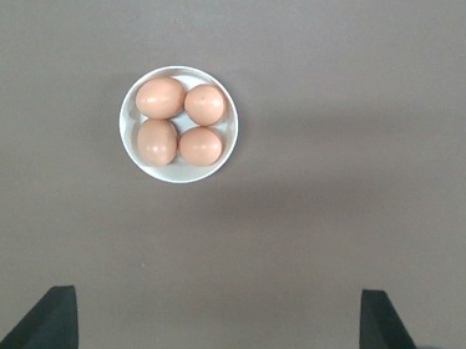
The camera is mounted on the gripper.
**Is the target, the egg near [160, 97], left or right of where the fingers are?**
left

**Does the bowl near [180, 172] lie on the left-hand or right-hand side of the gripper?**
left

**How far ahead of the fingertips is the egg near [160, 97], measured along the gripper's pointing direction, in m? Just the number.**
0.319

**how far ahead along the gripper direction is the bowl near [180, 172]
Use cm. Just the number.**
33.5

